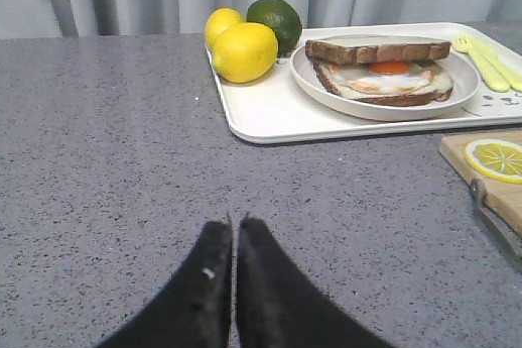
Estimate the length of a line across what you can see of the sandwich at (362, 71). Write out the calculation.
Actual size ≈ 14.1 cm
Endpoints: (315, 71), (444, 71)
Size in the image = 444 - 315 = 129 px
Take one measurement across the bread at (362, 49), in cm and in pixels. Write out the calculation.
Actual size ≈ 15.3 cm
Endpoints: (305, 49), (449, 49)
Size in the image = 449 - 305 = 144 px
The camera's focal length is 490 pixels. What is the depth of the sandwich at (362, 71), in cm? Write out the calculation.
Distance from the camera = focal length · actual size / size in the image = 490 · 14.1 / 129 = 53.6 cm
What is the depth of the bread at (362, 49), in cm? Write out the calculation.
Distance from the camera = focal length · actual size / size in the image = 490 · 15.3 / 144 = 52.1 cm
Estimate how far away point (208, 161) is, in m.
0.436
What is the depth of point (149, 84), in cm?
56.6
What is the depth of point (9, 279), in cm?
32.2
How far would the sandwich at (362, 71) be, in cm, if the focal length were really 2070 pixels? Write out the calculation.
Distance from the camera = focal length · actual size / size in the image = 2070 · 14.1 / 129 = 226.3 cm
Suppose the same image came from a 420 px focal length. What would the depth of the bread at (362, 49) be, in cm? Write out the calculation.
Distance from the camera = focal length · actual size / size in the image = 420 · 15.3 / 144 = 44.6 cm
